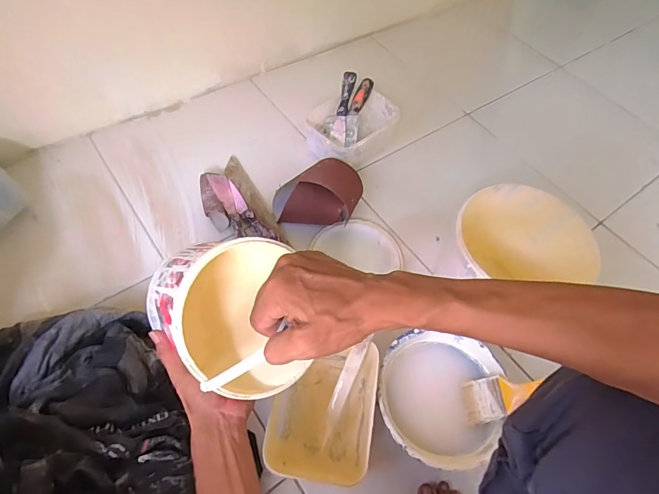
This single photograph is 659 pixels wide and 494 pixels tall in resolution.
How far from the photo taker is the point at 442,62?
1.11m

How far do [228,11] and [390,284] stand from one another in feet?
2.86

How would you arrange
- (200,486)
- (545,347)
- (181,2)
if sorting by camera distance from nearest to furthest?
1. (545,347)
2. (200,486)
3. (181,2)

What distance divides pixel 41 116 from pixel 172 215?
0.34m

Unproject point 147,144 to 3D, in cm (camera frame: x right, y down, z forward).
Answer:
(-40.0, -22.5, 88.1)

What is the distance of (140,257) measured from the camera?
0.74 metres

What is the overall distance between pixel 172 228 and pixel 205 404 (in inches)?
16.58

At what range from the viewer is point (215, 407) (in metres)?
0.45

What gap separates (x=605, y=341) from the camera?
26.0 centimetres

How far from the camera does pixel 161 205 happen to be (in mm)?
801

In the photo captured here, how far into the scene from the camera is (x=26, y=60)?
76.1 cm

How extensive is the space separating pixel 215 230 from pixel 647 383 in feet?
2.25

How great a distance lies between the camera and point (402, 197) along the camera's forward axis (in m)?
0.87

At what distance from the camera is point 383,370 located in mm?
608

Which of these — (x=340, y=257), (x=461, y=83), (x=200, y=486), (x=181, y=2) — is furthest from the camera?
(x=461, y=83)

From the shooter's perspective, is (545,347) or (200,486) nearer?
(545,347)

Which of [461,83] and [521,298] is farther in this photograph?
[461,83]

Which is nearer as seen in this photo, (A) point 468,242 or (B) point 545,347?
(B) point 545,347

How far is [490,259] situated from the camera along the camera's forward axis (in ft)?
2.54

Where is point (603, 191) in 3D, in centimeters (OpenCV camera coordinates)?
(60.5, -12.2, 88.3)

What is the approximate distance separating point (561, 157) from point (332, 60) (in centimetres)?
62.0

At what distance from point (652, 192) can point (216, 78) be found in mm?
1032

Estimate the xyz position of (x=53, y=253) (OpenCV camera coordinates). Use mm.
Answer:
(-502, 11, 729)
